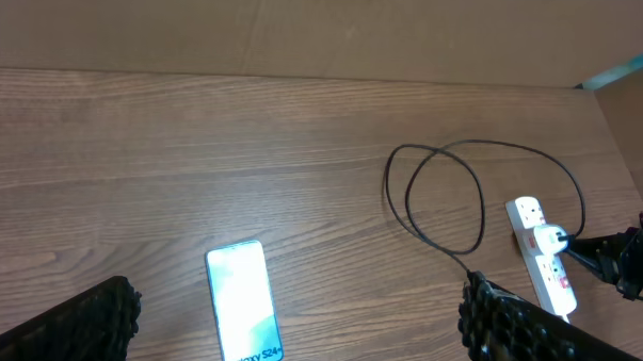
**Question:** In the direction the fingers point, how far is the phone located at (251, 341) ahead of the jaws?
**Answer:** The phone located at (251, 341) is 22.9 centimeters ahead.

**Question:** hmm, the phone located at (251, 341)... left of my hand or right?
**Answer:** Confirmed: left.

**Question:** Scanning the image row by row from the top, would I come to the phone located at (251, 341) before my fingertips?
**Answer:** No.

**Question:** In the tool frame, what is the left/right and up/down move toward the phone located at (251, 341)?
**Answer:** Go 6.6 centimeters left and 31.6 centimeters down.

